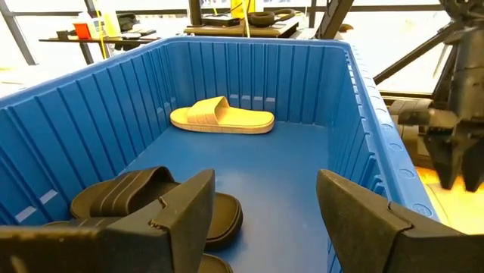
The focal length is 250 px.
**Question:** Straight-line distance, gripper fingertips to the bin at (x=90, y=120)?
**Answer:** 14.9 inches

